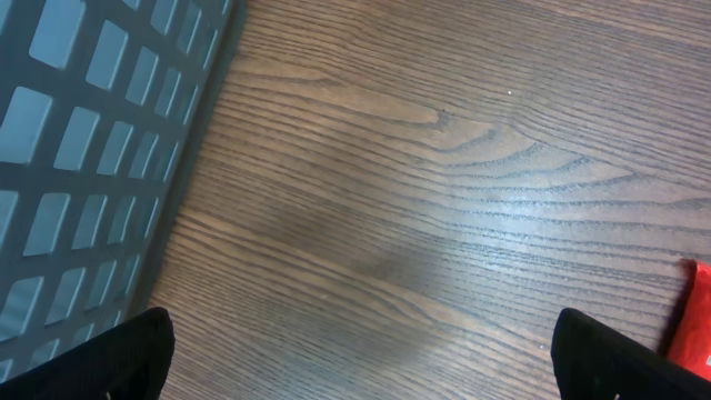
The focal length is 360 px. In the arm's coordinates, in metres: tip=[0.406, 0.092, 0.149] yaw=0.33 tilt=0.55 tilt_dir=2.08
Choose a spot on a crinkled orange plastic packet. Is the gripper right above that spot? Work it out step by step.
Crinkled orange plastic packet: pixel (690, 350)
Going straight down, the gripper lands at: (379, 268)
Gap right in the image ≈ 0.182 m
Gap up in the image ≈ -0.043 m
Image right, in the arm's axes = (cos(yaw), sin(yaw)) = (cos(0.33), sin(0.33)) = (0.946, 0.324)
Image up, in the arm's axes = (-sin(yaw), cos(yaw)) = (-0.324, 0.946)
Move = gap right × image right + gap up × image up = 0.182 × (0.946, 0.324) + (-0.043) × (-0.324, 0.946) = (0.186, 0.018) m
Target = tip + move = (0.406, 0.092) + (0.186, 0.018) = (0.592, 0.110) m
Length of the move = √(0.186² + 0.018²) = 0.187 m
Lined up (within 0.02 m)? 0.187 ≥ 0.02, so no
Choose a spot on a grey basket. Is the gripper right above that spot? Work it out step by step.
Grey basket: pixel (114, 65)
Going straight down, the gripper lands at: (379, 268)
Gap right in the image ≈ -0.104 m
Gap up in the image ≈ 0.093 m
Image right, in the arm's axes = (cos(yaw), sin(yaw)) = (cos(0.33), sin(0.33)) = (0.946, 0.324)
Image up, in the arm's axes = (-sin(yaw), cos(yaw)) = (-0.324, 0.946)
Move = gap right × image right + gap up × image up = -0.104 × (0.946, 0.324) + 0.093 × (-0.324, 0.946) = (-0.129, 0.054) m
Target = tip + move = (0.406, 0.092) + (-0.129, 0.054) = (0.277, 0.146) m
Length of the move = √((-0.129)² + 0.054²) = 0.140 m
Lined up (within 0.02 m)? 0.140 ≥ 0.02, so no
